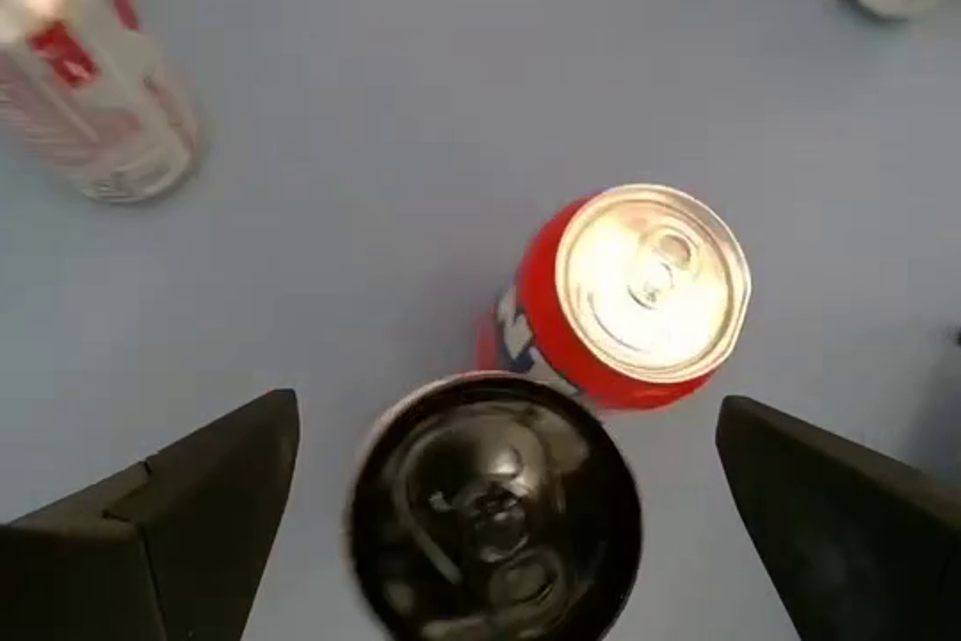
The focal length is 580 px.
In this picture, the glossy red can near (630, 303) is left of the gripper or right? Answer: right
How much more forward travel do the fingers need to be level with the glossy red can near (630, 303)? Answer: around 50 mm
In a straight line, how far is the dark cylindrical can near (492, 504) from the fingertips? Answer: around 16 mm
